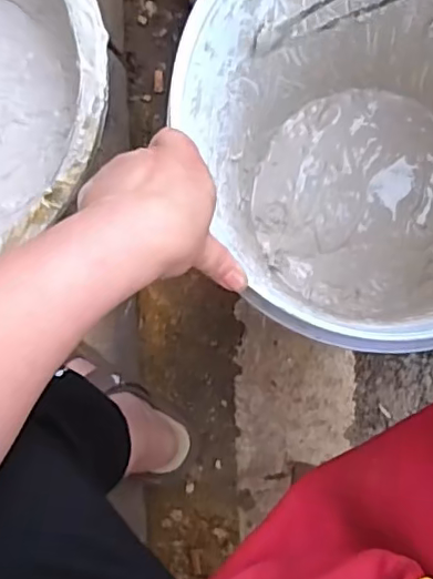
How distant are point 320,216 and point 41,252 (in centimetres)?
49.7

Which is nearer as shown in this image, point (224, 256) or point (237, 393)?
point (224, 256)

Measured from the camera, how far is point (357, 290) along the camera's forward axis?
2.444 feet

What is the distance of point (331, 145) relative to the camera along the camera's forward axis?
2.424 ft

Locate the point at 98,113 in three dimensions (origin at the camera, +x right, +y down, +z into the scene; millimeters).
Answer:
(-106, -160, 601)

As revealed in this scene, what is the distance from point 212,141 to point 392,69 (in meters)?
0.267

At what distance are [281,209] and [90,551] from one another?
0.497m

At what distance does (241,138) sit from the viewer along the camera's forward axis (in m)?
0.644

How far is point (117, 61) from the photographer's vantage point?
2.579 feet

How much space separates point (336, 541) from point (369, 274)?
1.238 feet

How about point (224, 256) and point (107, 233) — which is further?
point (224, 256)

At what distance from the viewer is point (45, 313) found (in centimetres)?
27.6

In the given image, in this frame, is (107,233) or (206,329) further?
(206,329)

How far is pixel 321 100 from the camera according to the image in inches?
29.30

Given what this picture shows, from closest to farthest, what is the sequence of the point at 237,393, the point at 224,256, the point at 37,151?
the point at 224,256, the point at 37,151, the point at 237,393

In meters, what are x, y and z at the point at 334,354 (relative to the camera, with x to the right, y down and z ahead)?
(0.148, 0.081, 0.765)

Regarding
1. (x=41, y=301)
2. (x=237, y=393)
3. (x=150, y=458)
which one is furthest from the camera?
(x=237, y=393)

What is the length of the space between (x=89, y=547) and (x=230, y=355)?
46.0 centimetres

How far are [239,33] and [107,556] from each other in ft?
1.302

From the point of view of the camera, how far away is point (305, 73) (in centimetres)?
66.8

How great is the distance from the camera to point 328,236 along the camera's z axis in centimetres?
74.2

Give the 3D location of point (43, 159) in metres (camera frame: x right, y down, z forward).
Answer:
(-0.183, -0.139, 0.711)

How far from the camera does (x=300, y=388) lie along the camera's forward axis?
770 mm
